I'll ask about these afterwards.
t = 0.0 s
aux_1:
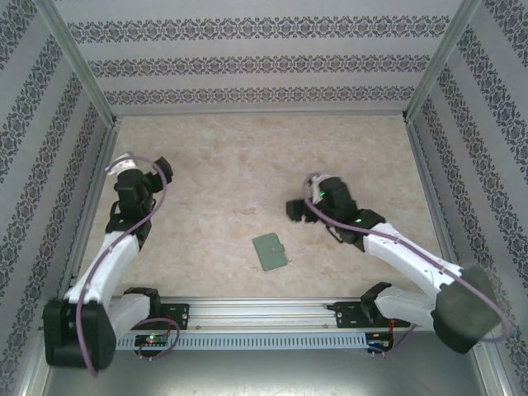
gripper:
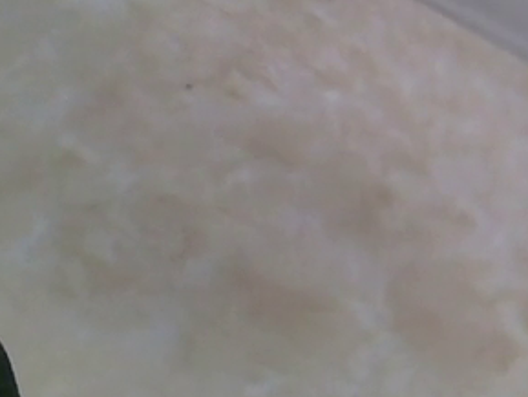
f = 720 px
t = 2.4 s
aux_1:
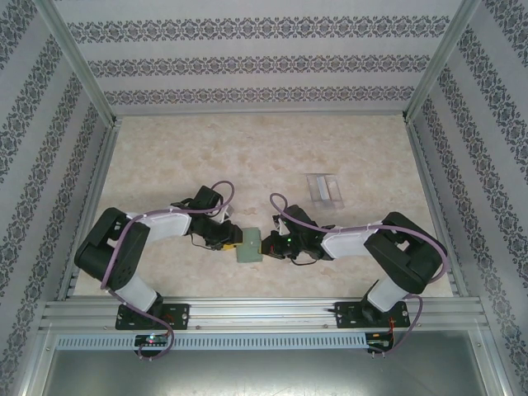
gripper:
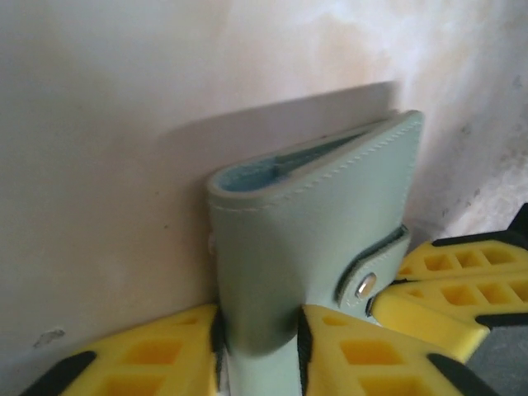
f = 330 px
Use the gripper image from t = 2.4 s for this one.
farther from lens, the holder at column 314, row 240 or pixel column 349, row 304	pixel column 349, row 304
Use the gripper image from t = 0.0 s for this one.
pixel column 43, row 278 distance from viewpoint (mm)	314
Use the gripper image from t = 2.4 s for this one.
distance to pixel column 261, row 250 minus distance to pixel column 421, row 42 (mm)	-33
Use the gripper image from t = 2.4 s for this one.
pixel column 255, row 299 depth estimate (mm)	75
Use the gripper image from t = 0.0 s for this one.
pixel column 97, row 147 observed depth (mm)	357
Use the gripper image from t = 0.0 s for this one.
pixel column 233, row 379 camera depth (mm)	311
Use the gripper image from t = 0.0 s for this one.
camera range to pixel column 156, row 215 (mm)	345
